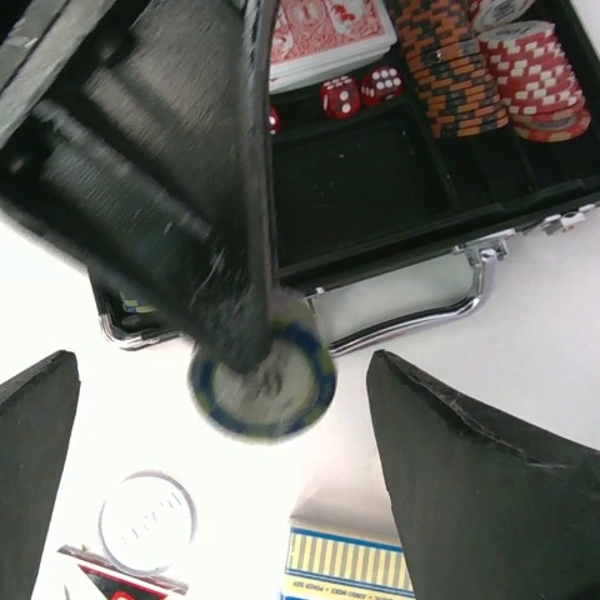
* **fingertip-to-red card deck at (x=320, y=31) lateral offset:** Right 2 inches
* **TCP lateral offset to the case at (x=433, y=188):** Right 5 inches
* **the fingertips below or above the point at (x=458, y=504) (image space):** Above
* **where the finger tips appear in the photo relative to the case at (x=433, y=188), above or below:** Below
